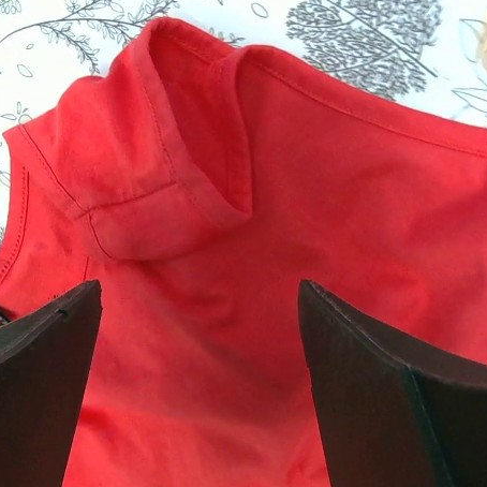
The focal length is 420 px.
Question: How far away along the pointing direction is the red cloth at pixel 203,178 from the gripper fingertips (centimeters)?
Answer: Approximately 3.3 cm.

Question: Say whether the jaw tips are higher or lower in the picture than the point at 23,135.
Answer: Lower.

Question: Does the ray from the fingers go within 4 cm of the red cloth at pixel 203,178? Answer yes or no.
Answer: yes

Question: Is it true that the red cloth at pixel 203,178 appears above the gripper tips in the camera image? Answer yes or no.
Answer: Yes.

